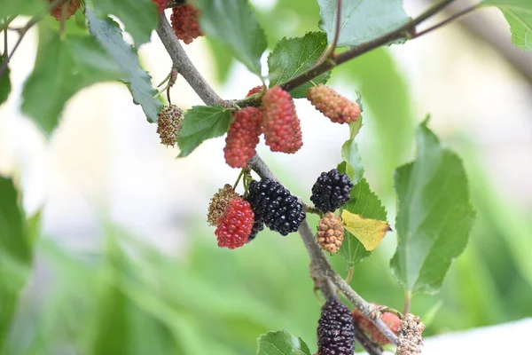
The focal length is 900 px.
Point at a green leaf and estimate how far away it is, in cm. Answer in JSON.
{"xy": [431, 215], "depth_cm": 32.7}
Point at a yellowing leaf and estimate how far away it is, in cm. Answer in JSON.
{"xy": [365, 229], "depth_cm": 32.7}
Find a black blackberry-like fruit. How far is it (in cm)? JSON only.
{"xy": [276, 206], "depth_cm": 31.5}
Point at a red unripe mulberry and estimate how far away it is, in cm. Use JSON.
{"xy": [281, 122], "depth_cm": 29.0}
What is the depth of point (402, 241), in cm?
33.6
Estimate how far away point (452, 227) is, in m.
0.328
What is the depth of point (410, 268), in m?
0.344
